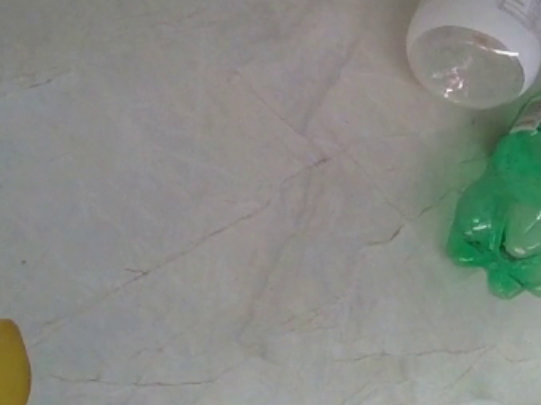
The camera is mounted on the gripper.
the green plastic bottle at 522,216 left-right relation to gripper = right
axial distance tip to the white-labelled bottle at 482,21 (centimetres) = 20.3
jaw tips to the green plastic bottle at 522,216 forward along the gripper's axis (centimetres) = 17.1
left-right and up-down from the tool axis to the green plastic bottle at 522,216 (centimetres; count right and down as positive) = [8.5, 9.6]
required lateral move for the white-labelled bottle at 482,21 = right
